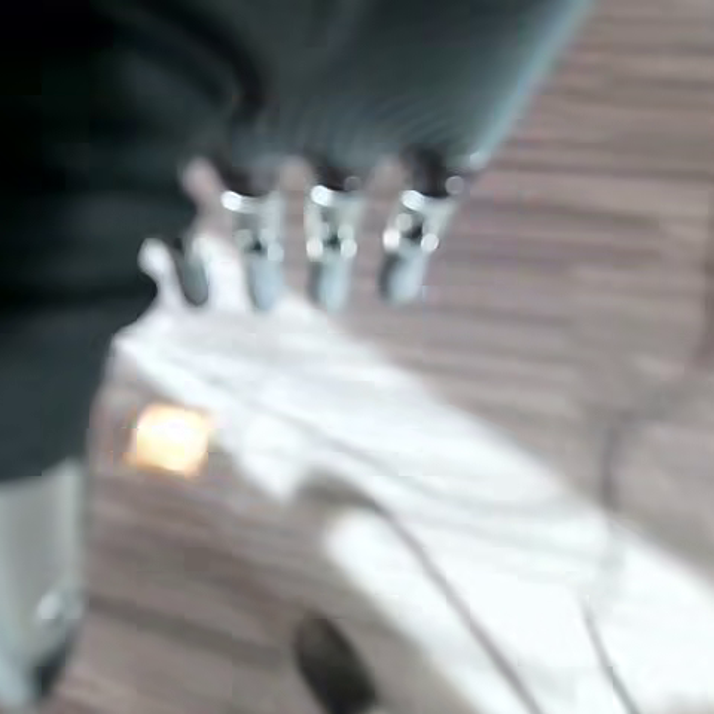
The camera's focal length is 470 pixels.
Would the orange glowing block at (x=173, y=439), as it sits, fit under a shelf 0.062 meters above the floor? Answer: yes
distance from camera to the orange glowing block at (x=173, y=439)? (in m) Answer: about 0.595 meters
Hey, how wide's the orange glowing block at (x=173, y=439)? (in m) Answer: about 0.096 meters
